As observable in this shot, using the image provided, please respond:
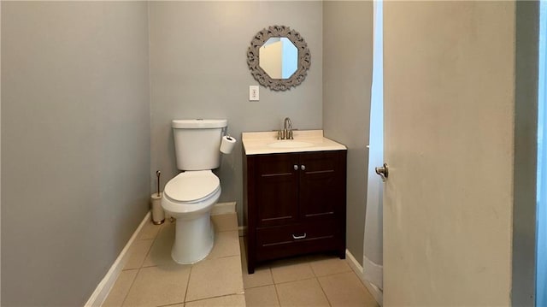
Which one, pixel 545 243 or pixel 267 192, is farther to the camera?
pixel 267 192

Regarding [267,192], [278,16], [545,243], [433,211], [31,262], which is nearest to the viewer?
[545,243]

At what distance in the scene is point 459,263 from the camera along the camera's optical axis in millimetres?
641

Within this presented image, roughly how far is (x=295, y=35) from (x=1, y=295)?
2242 mm

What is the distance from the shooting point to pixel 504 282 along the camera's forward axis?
20.6 inches

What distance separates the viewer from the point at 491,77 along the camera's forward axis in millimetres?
521

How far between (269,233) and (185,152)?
0.89 metres

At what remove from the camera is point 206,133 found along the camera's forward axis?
6.67ft

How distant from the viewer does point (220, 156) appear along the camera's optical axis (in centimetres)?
222

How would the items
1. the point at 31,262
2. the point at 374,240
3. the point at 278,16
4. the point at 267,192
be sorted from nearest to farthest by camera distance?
the point at 31,262 → the point at 374,240 → the point at 267,192 → the point at 278,16

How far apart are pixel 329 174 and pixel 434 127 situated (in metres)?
1.11

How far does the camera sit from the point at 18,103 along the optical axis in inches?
32.5

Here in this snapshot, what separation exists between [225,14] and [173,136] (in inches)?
42.3

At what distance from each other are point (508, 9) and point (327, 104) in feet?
5.67

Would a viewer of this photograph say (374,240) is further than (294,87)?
No

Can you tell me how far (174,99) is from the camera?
7.09ft

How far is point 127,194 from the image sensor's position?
171 centimetres

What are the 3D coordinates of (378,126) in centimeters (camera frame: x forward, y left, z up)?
(132, -52, 14)

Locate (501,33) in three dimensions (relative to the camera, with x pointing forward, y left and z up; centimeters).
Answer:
(49, -43, 22)

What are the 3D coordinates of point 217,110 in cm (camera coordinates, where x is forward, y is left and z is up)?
(221, 47, 36)

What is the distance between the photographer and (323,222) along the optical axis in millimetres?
1822

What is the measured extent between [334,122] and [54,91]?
65.7 inches

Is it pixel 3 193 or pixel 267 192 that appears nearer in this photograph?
pixel 3 193
